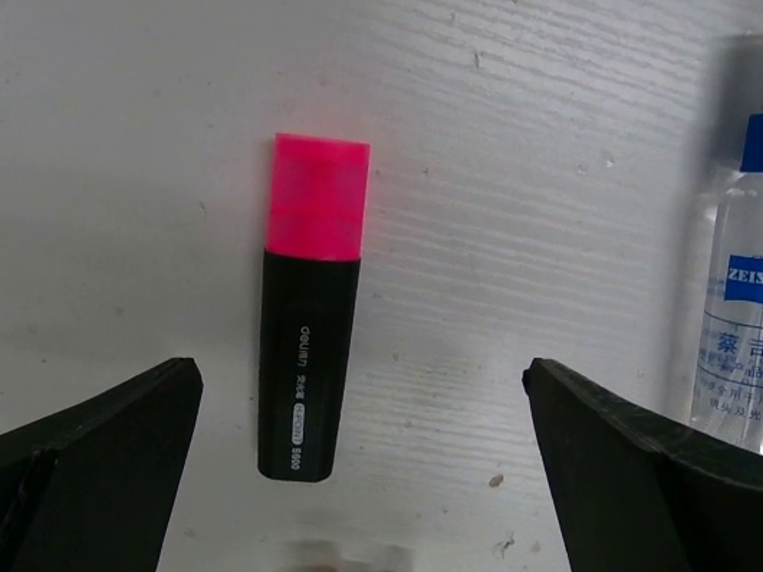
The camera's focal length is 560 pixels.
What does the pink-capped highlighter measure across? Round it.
3 cm
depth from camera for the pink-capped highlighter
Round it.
16 cm
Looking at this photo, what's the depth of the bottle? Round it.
16 cm
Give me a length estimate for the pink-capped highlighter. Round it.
10 cm
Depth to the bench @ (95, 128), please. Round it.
16 cm
